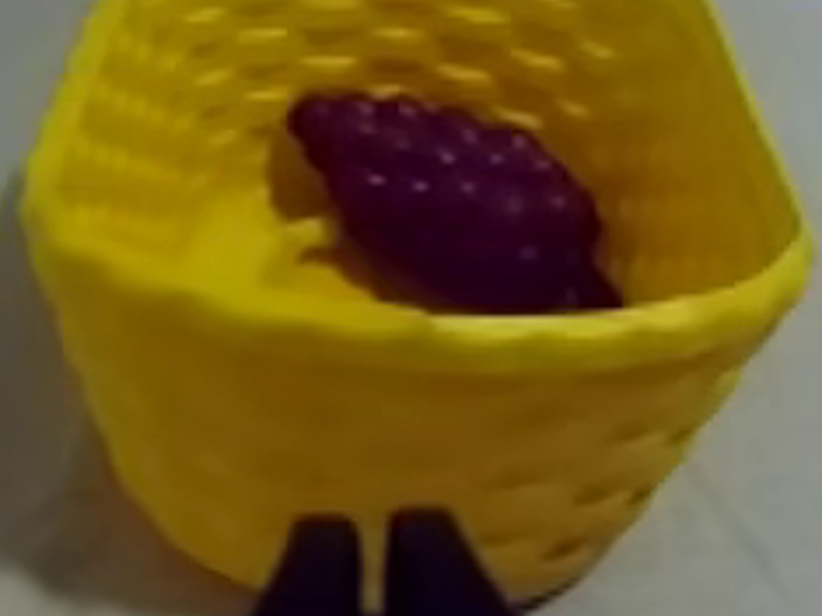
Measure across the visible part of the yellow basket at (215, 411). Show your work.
Actual span ≈ 18.0 cm
Edges: (24, 231), (811, 261)
Span in the image = √((811 − 24)² + (261 − 231)²) = 788 px
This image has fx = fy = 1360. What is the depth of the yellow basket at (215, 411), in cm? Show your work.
Distance from the camera = focal length × actual span ÷ span in the image = 1360 × 18.0 ÷ 788 = 31.1 cm
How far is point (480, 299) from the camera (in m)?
0.43
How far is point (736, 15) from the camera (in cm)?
63.7
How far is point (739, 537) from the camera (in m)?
0.36
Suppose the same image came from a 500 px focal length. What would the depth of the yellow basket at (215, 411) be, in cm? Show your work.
Distance from the camera = focal length × actual span ÷ span in the image = 500 × 18.0 ÷ 788 = 11.4 cm
